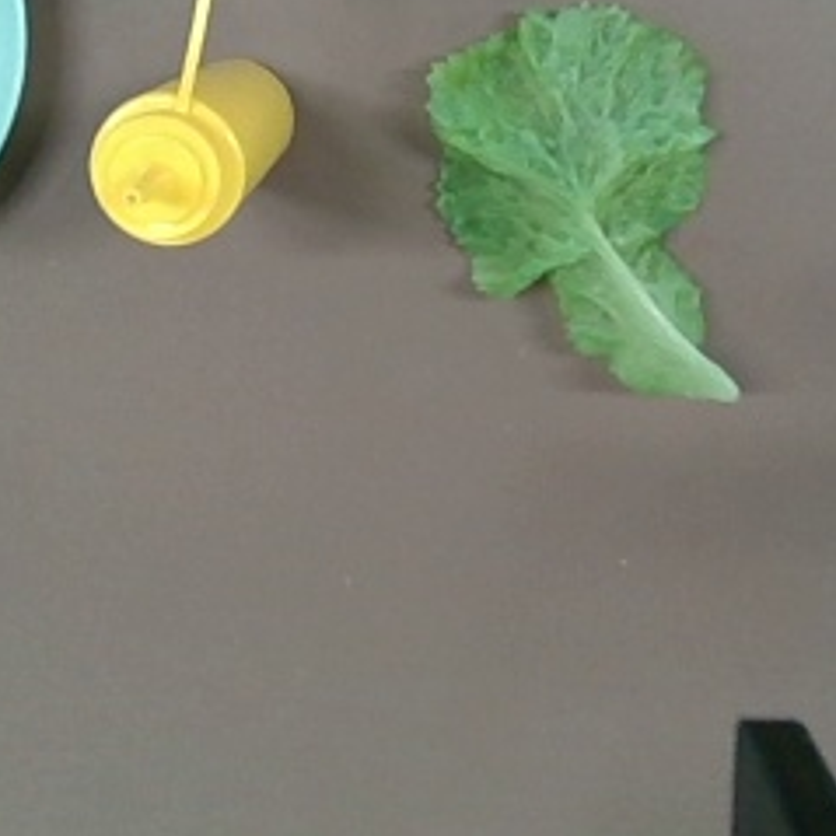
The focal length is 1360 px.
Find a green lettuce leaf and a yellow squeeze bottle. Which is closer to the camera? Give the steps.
Green lettuce leaf: at (564, 120), depth: about 53.3 cm
Yellow squeeze bottle: at (176, 155), depth: about 40.1 cm
Compare the depths: 40.1 < 53.3
Closer: yellow squeeze bottle
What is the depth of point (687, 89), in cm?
53.9
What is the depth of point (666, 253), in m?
0.558
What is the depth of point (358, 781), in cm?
61.5
